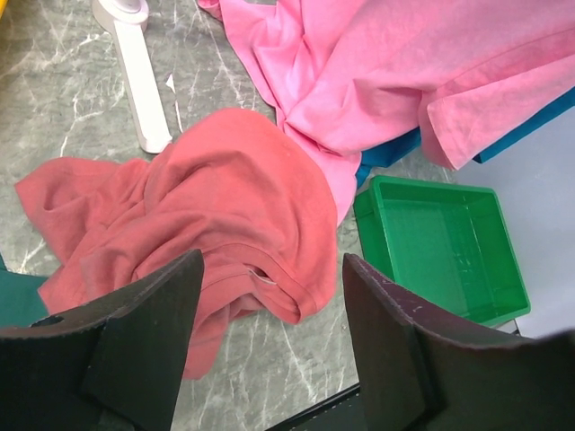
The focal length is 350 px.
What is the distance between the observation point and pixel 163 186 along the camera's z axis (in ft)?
0.954

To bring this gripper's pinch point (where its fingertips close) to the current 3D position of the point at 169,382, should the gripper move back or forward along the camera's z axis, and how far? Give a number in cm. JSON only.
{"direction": "back", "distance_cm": 4.0}

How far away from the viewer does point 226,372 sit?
37.1 cm

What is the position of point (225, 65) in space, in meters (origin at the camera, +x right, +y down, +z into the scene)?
(-0.084, -0.211, 0.487)

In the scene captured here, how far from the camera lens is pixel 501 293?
0.685 meters

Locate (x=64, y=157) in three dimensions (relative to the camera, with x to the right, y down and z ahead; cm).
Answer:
(-21.1, -5.7, 33.1)

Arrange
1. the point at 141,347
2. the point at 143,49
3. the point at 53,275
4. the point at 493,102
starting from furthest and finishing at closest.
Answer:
the point at 143,49 > the point at 493,102 > the point at 53,275 > the point at 141,347

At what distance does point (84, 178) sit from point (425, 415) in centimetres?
35.6

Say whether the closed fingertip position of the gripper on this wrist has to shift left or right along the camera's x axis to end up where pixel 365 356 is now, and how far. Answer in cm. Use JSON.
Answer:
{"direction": "right", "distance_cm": 3.0}

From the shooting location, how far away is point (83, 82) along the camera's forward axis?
1.218ft

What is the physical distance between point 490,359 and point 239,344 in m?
0.371

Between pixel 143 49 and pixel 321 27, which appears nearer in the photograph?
pixel 143 49

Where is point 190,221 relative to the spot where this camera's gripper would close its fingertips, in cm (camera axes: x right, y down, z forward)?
(-7.1, -1.5, 13.5)

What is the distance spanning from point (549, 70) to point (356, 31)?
27.1cm

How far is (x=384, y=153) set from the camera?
0.549 m

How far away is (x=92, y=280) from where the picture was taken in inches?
10.02

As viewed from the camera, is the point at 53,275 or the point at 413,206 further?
the point at 413,206

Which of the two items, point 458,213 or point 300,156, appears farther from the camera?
point 458,213

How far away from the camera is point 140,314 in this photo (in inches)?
3.46

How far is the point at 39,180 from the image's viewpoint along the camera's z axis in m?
0.296

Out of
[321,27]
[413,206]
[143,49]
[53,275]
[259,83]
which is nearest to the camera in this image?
[53,275]

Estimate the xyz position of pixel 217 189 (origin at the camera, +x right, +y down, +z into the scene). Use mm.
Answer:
(-65, -26, 332)

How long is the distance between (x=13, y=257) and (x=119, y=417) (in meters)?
0.293

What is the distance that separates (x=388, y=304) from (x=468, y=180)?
0.785 meters

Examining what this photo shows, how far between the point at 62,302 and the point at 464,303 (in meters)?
0.634

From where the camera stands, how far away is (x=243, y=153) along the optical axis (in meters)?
0.346

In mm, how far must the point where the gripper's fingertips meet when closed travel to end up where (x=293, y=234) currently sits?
254
